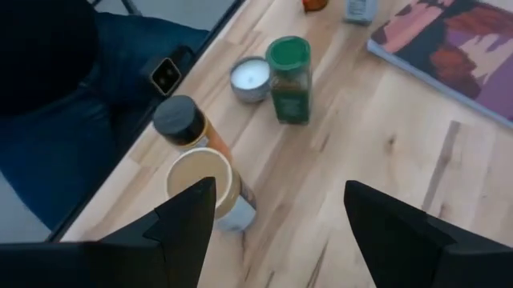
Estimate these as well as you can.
<question>Across and up/down, how far is the green spice tin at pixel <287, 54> from where the TCP is pointing?</question>
<answer>right: 0.7 inches; up: 2.0 inches</answer>
<question>need to line the fingers up with the black lid at pixel <179, 118>, which way, left or right?</question>
<answer>left</answer>
<question>After a 3 inches push forward along its pointing axis, is the end effector still shy of the black lid at pixel <179, 118>?</question>
<answer>yes</answer>
<question>remaining gripper advance to the green spice tin?</question>
<answer>6.7 inches</answer>
